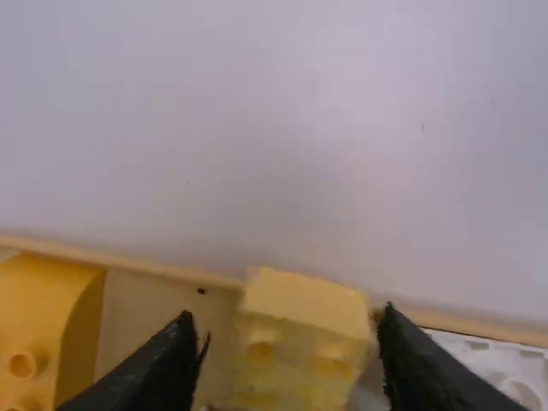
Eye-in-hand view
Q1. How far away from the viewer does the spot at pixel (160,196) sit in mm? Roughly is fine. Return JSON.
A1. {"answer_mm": 117}

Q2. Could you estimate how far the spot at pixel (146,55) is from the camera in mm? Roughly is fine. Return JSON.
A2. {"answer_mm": 114}

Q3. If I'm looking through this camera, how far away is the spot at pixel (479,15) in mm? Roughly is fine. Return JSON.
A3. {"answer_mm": 107}

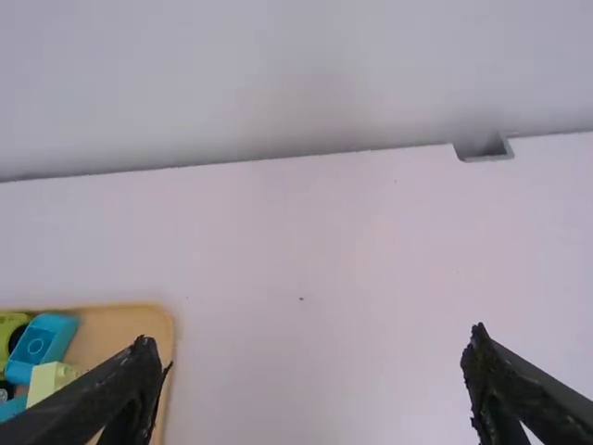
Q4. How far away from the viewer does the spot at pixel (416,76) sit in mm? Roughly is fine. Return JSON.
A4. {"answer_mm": 386}

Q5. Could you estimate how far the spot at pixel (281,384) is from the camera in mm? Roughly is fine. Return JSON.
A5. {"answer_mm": 311}

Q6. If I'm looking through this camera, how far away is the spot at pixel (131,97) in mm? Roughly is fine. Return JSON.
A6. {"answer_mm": 386}

